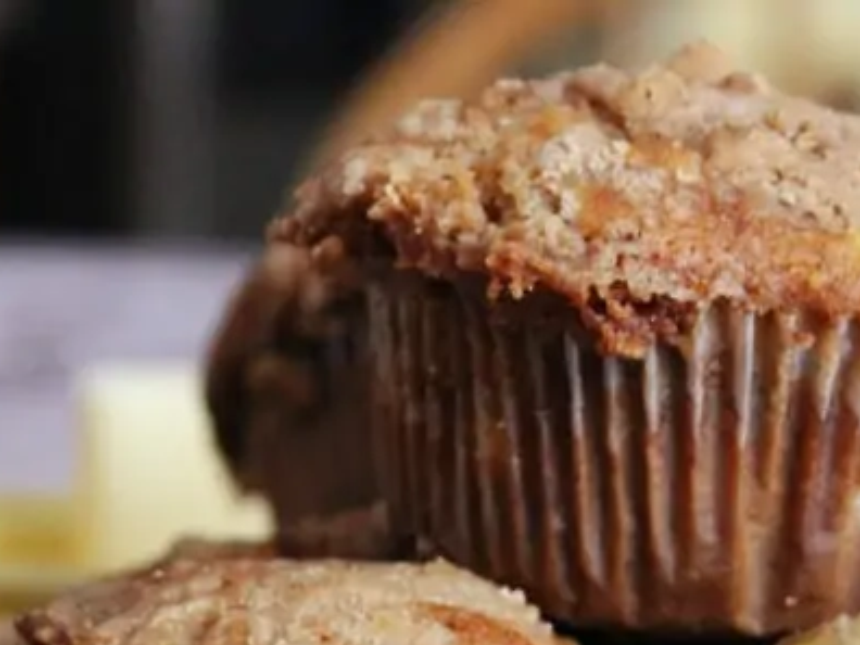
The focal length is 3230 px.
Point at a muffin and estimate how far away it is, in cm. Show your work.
Position in the image: (294, 389)
Opposite edges: (276, 244), (309, 517)
Apparent span = √((309 - 276)² + (517 - 244)²) = 275 px
Real span ≈ 3.6 cm
Distance from the camera = focal length · real span / apparent span = 3230 · 3.6 / 275 = 42.3 cm
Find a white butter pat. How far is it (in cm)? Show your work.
Position in the image: (150, 468)
Opposite edges: (118, 365), (174, 541)
Apparent span = √((174 - 118)² + (541 - 365)²) = 185 px
Real span ≈ 3.2 cm
Distance from the camera = focal length · real span / apparent span = 3230 · 3.2 / 185 = 55.9 cm
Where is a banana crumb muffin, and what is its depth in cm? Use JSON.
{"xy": [689, 346], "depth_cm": 33.7}
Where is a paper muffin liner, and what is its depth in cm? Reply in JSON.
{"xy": [693, 461], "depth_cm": 35.2}
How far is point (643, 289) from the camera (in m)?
0.325
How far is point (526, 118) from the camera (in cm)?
34.1
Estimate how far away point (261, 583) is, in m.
0.325
